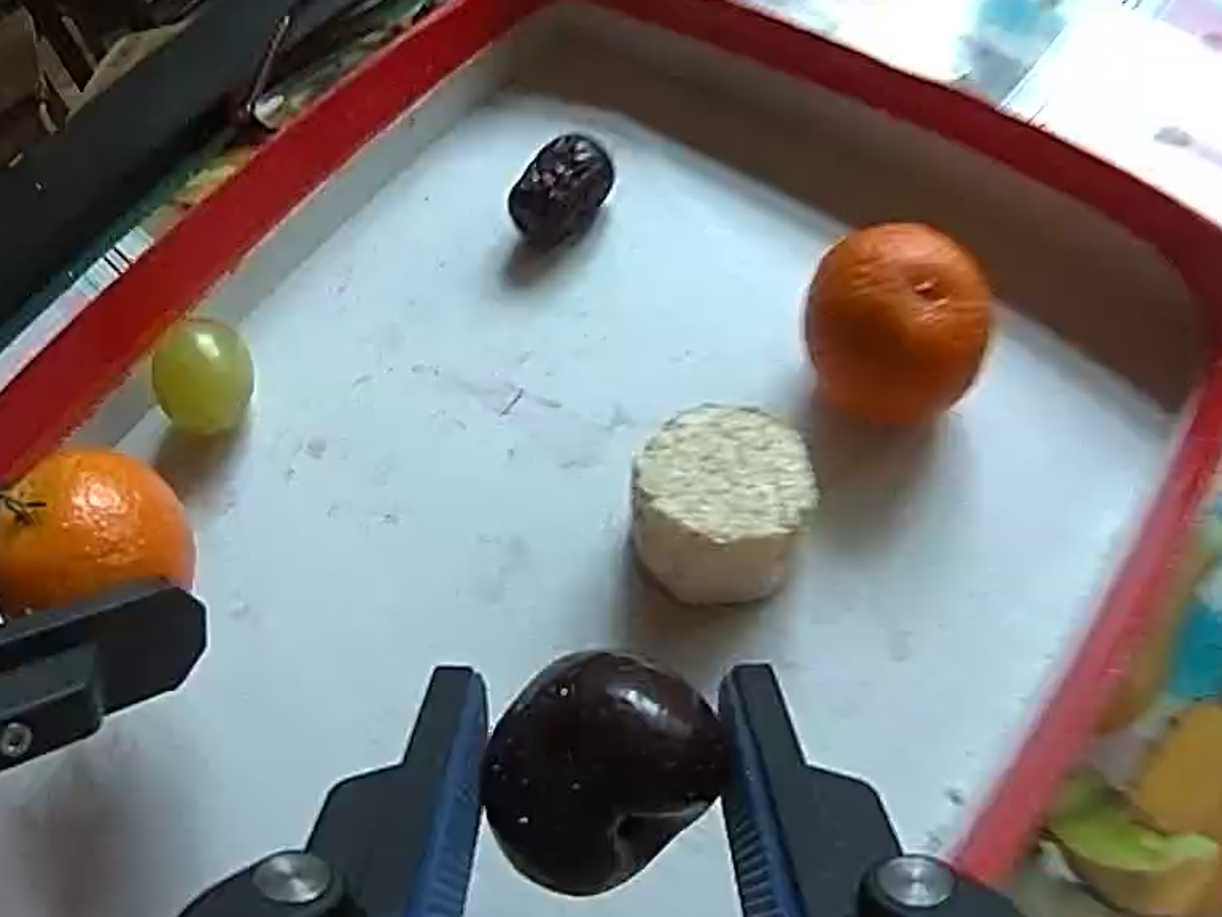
- Width across the pale round slice located at (726,492), please.
- Around 29 mm.
- Estimate the true distance between the orange located at (902,314) and the pale round slice located at (726,492).
- Around 43 mm.
- which one closer to camera, the green grape located at (204,363) or the orange located at (902,314)?
- The orange.
